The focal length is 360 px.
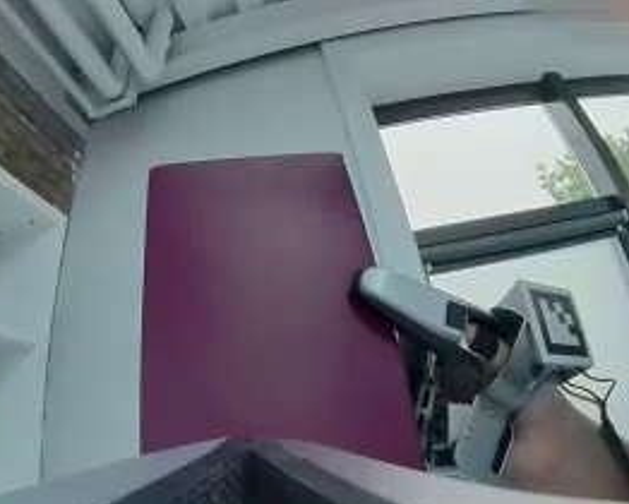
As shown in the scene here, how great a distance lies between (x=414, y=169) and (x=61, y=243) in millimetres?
1288

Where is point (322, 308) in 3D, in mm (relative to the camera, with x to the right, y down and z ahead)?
(6, 36, 233)

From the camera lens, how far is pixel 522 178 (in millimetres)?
1406

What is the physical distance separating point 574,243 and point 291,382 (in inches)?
56.58

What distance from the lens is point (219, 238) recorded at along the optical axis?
0.805ft

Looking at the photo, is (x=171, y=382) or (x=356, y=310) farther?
(x=356, y=310)

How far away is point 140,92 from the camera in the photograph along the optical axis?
1371mm

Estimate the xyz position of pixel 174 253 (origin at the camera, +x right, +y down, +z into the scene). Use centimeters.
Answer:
(-9.5, 0.1, 23.5)

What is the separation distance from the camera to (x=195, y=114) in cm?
131.7

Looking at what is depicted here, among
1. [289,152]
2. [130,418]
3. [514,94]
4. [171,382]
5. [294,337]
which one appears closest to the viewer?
[171,382]

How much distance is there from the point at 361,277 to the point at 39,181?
4.238 ft

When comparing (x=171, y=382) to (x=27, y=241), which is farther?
(x=27, y=241)

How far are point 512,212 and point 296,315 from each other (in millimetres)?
1305

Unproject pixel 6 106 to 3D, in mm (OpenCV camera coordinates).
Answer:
(-1002, -504, 894)

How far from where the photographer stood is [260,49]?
4.336 ft

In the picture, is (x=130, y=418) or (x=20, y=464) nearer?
(x=20, y=464)

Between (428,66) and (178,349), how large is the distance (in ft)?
5.195

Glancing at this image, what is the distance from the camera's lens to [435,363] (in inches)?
9.78

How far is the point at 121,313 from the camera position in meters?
0.996

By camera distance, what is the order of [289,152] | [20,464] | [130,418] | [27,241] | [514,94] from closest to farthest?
[20,464], [27,241], [130,418], [289,152], [514,94]

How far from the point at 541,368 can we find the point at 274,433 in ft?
0.571

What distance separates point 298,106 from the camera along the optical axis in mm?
1253

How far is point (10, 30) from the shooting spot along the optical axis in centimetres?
88.5
